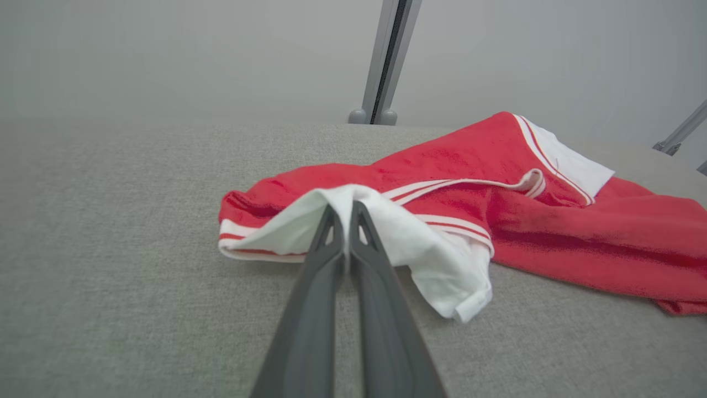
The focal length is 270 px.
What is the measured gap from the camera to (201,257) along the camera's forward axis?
156 mm

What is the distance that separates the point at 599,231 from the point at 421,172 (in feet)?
0.393

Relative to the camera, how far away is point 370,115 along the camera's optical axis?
0.617 metres

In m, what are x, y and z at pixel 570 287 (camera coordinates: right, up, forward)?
(0.144, -0.064, 0.174)

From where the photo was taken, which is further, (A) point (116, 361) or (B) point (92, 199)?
(B) point (92, 199)

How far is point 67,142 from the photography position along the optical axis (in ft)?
0.728

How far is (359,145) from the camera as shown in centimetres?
26.6

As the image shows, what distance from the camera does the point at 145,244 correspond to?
0.518ft

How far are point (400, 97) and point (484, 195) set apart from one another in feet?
1.573

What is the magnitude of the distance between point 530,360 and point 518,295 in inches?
1.46

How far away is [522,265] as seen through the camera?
17.8cm

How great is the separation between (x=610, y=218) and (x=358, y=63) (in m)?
0.478

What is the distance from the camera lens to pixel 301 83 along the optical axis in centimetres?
53.9

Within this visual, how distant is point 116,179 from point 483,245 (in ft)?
0.841

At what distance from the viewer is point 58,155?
0.208 meters

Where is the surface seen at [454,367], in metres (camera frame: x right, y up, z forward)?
(0.050, -0.087, 0.132)

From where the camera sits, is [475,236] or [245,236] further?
[475,236]

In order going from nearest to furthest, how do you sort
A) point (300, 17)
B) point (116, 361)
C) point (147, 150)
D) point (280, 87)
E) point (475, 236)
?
point (116, 361), point (475, 236), point (147, 150), point (300, 17), point (280, 87)

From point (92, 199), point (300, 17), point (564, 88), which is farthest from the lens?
point (564, 88)

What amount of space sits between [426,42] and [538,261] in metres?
0.489

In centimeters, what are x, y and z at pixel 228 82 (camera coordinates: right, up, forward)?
(-23.6, 20.8, 51.2)

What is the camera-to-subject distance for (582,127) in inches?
29.32

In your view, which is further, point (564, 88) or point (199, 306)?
point (564, 88)
